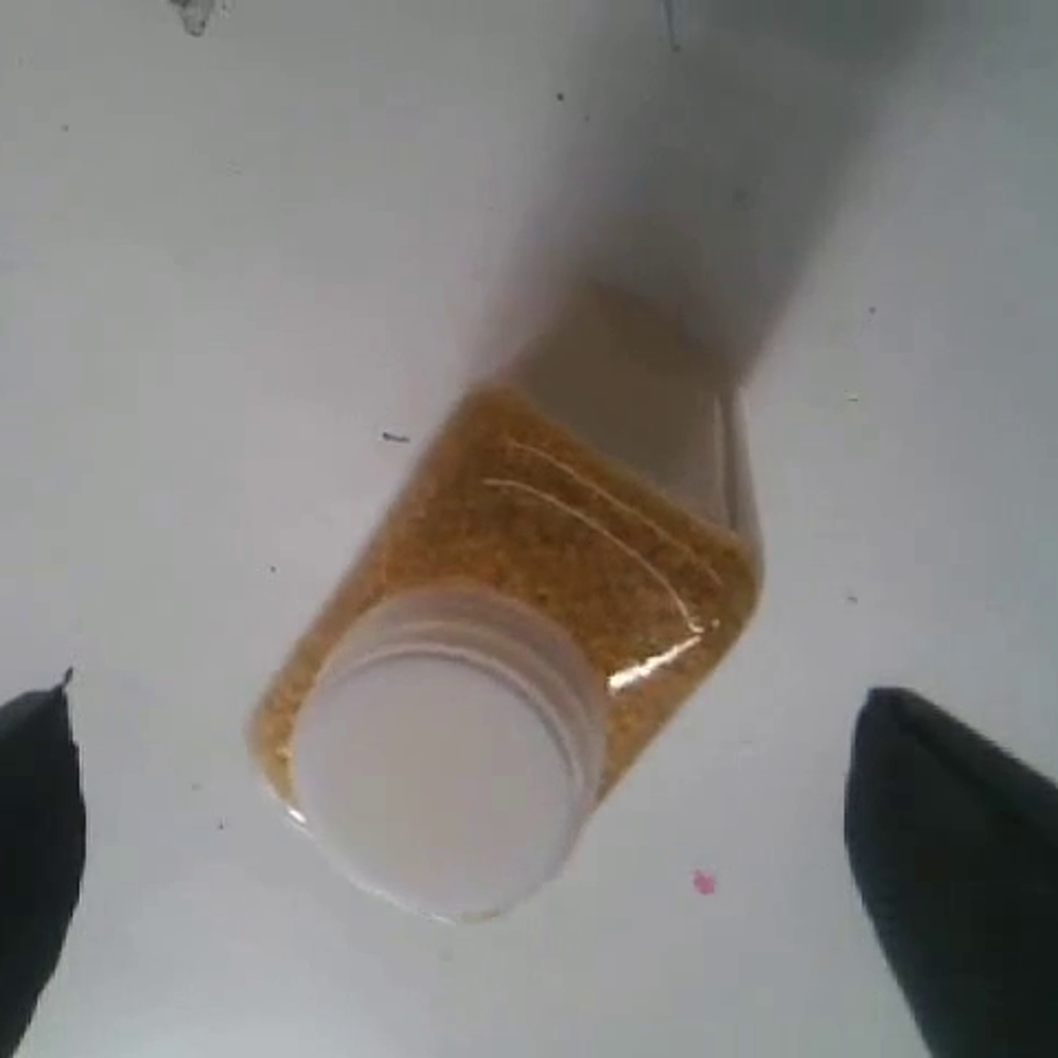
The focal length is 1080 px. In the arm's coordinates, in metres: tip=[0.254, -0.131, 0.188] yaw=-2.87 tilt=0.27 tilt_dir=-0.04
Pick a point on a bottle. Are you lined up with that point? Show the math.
Bottle: at (556, 578)
Where the gripper would land: (506, 688)
Gap right in the image ≈ 0.003 m
Gap up in the image ≈ 0.007 m
Image right, in the arm's axes = (cos(yaw), sin(yaw)) = (cos(-2.87), sin(-2.87)) = (-0.963, -0.268)
Image up, in the arm's axes = (-sin(yaw), cos(yaw)) = (0.268, -0.963)
Move = gap right * image right + gap up * image up = 0.003 * (-0.963, -0.268) + 0.007 * (0.268, -0.963) = (-0.001, -0.008) m
Target = tip + move = (0.254, -0.131) + (-0.001, -0.008) = (0.253, -0.139) m
Length of the move = sqrt((-0.001)^2 + (-0.008)^2) = 0.008 m
Lined up (within 0.02 m)? 0.008 < 0.02, so yes
